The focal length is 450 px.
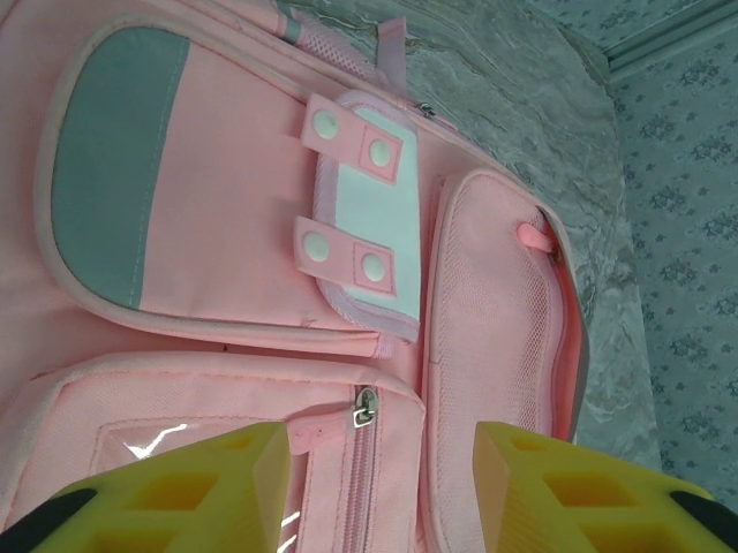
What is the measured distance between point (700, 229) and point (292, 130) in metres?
0.702

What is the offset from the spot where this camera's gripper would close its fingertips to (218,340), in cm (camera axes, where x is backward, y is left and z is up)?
(-7.1, 5.8, 1.2)

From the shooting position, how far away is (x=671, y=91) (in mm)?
696

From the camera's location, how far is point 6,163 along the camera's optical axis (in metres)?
0.138

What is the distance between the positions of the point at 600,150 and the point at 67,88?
66.9cm

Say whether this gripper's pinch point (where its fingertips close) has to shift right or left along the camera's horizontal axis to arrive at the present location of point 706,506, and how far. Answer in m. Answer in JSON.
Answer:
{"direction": "right", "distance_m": 0.043}

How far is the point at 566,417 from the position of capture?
0.293m

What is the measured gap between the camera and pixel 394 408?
0.668ft

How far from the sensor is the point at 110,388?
0.137m

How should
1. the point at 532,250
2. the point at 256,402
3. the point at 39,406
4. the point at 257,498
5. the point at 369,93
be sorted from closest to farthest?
the point at 257,498
the point at 39,406
the point at 256,402
the point at 369,93
the point at 532,250

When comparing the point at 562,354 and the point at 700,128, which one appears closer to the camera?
the point at 562,354

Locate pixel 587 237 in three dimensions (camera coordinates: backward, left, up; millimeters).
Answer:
(-594, -281, 52)

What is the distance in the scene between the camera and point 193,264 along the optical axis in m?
0.163

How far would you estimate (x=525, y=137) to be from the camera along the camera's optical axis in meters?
0.531

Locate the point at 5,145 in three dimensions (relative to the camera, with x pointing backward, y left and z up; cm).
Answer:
(-13.8, 11.4, 4.1)

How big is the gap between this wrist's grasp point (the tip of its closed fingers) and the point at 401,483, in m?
0.123

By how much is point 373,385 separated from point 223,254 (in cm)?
8.4

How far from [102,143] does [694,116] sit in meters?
0.800

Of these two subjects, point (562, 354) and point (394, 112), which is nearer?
point (394, 112)

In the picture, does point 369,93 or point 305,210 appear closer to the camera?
point 305,210

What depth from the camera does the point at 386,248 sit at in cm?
21.7

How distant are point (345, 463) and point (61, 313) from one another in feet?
0.390

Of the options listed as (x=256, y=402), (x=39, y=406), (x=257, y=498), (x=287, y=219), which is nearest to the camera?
(x=257, y=498)

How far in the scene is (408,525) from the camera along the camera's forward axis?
201mm

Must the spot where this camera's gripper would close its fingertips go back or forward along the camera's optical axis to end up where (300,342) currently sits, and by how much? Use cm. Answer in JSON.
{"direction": "forward", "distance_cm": 8.8}

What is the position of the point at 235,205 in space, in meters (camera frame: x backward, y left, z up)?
(-0.177, 0.054, 0.028)

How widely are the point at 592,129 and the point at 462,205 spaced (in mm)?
496
